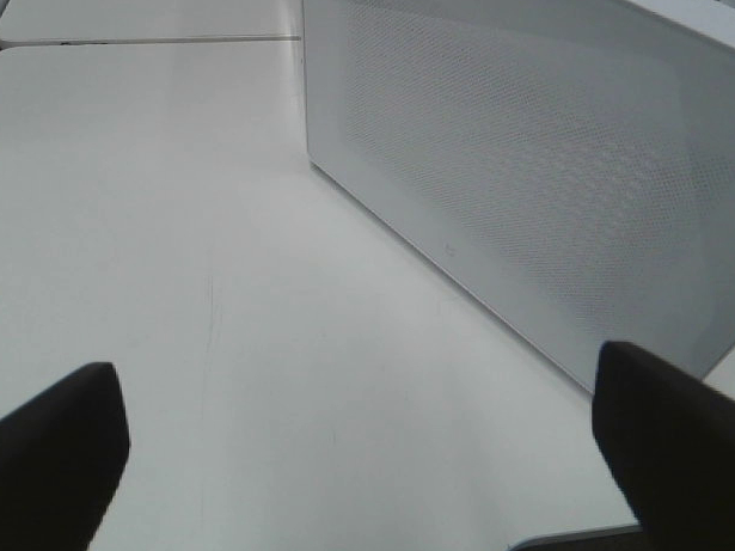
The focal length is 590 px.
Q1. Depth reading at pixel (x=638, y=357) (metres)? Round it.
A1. 0.11 meters

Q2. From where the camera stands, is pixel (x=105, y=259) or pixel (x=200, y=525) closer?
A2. pixel (x=200, y=525)

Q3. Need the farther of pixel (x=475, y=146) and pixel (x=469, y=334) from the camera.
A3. pixel (x=469, y=334)

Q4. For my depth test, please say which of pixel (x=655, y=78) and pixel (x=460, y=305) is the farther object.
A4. pixel (x=460, y=305)

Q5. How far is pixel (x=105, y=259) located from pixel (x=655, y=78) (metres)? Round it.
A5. 0.40 meters

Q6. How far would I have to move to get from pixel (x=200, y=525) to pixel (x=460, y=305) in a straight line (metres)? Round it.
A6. 0.23 meters

